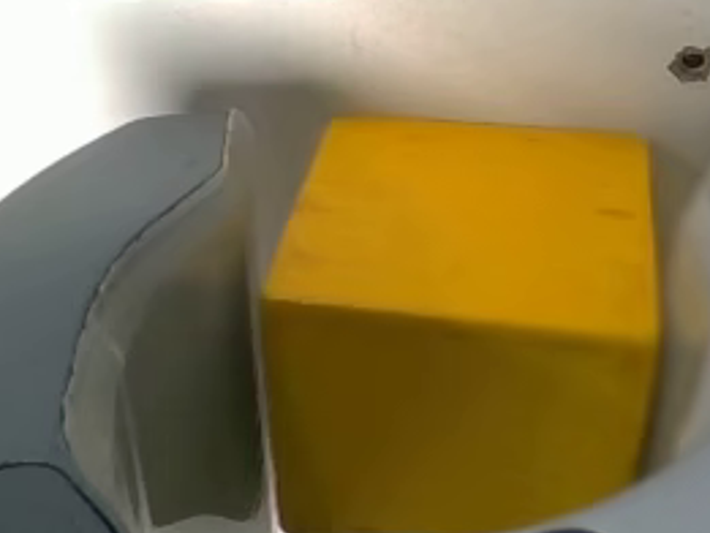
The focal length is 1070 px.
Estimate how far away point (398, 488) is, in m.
0.115
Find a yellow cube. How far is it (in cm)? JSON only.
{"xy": [463, 319], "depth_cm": 10.5}
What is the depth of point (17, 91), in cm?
15.5
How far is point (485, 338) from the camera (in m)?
0.105
